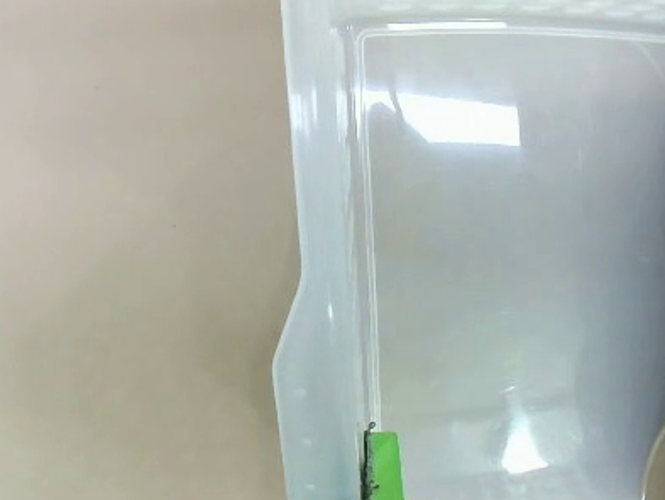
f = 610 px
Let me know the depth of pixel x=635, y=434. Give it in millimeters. 210mm
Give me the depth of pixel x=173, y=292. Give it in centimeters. 20.9cm
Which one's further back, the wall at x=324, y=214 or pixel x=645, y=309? Pixel x=645, y=309
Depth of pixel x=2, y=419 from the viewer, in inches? 9.1in
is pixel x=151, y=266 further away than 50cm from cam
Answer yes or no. No
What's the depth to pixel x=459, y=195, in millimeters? 190mm
